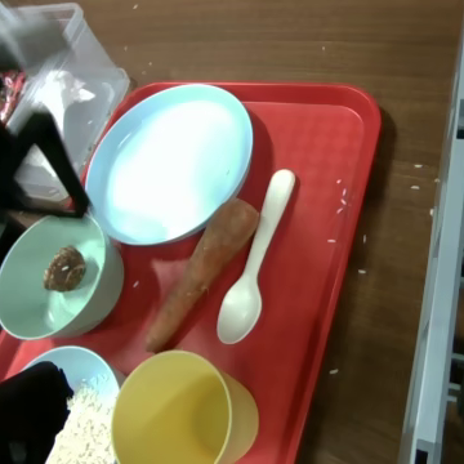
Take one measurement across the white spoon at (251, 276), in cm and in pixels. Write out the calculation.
True span ≈ 15.5 cm
Endpoints: (229, 343), (287, 170)
Apparent span = √((287 − 229)² + (343 − 170)²) = 182 px
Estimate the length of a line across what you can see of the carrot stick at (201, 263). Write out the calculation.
True span ≈ 12.9 cm
Endpoints: (150, 328), (249, 204)
Apparent span = √((249 − 150)² + (328 − 204)²) = 159 px
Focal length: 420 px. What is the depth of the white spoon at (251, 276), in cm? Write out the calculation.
Depth = focal length × true span ÷ apparent span = 420 × 15.5 ÷ 182 = 35.8 cm
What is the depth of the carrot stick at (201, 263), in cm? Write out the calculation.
Depth = focal length × true span ÷ apparent span = 420 × 12.9 ÷ 159 = 34.1 cm
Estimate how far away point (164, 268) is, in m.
0.380
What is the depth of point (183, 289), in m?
0.336
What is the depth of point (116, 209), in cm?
42.3
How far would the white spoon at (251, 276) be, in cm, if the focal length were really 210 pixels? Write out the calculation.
Depth = focal length × true span ÷ apparent span = 210 × 15.5 ÷ 182 = 17.9 cm
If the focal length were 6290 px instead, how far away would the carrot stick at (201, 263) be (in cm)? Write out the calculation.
Depth = focal length × true span ÷ apparent span = 6290 × 12.9 ÷ 159 = 510.3 cm
